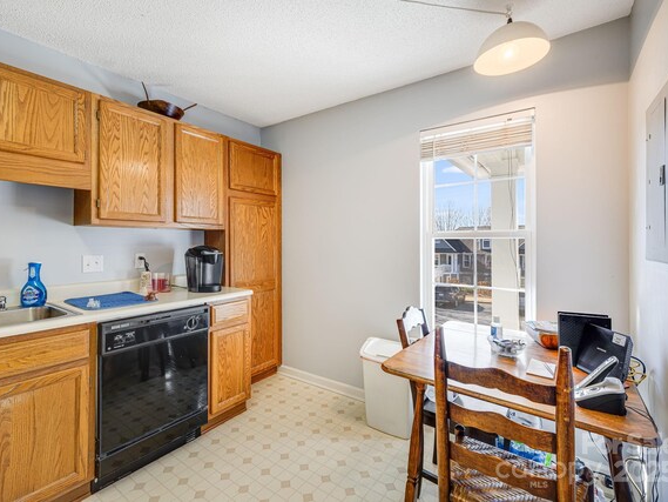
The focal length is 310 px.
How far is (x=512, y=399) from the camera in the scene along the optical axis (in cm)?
115

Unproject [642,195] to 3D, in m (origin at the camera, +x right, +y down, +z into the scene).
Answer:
(1.44, -0.26, 1.49)

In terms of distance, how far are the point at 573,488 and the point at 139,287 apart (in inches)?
104

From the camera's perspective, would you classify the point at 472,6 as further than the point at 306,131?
No

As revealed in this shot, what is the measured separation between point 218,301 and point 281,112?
5.99 ft

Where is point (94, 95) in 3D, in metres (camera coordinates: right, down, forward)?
(-1.45, -0.94, 1.85)

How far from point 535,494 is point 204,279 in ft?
7.23

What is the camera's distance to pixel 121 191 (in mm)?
1980

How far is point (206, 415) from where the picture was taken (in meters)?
2.15

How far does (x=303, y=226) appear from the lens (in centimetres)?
304

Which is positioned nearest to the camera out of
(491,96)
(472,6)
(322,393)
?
(472,6)

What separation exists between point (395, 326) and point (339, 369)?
0.71m

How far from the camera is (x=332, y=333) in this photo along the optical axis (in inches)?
113

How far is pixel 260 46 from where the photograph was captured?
193 cm

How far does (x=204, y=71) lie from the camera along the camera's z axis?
7.25 feet

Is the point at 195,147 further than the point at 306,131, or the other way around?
the point at 306,131

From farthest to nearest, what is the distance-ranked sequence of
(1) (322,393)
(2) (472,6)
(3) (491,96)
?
(1) (322,393) → (3) (491,96) → (2) (472,6)

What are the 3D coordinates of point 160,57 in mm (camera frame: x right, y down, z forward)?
(-1146, -1274, 2030)

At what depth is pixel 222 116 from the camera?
2.97m

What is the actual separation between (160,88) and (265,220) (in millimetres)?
1347

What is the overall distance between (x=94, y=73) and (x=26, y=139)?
83cm

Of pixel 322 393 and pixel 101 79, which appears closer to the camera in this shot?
pixel 101 79

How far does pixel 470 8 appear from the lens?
5.39 ft
